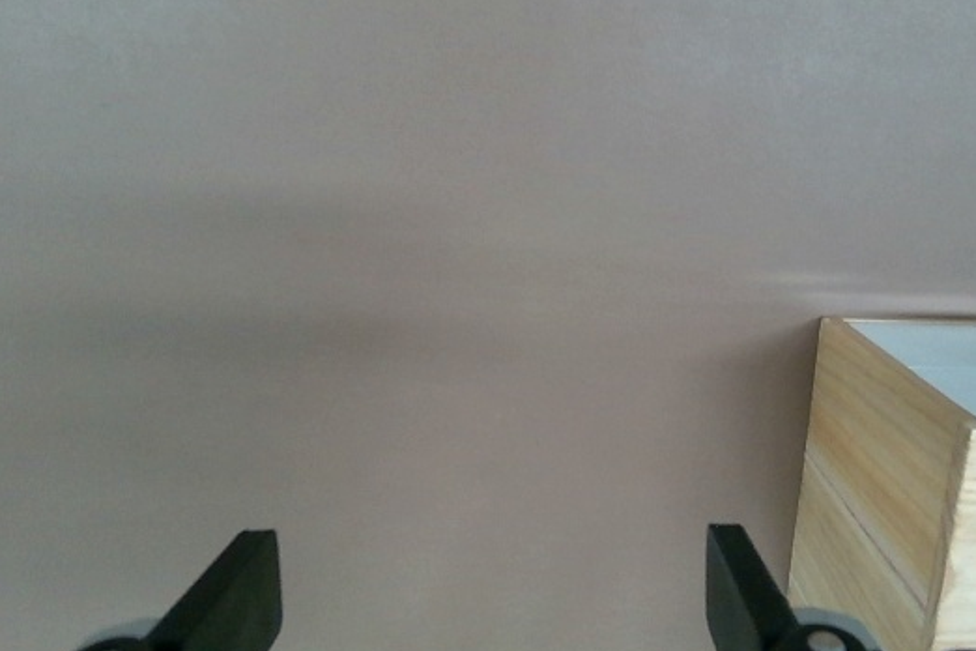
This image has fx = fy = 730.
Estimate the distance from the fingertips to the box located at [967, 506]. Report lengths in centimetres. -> approximately 31.7 centimeters
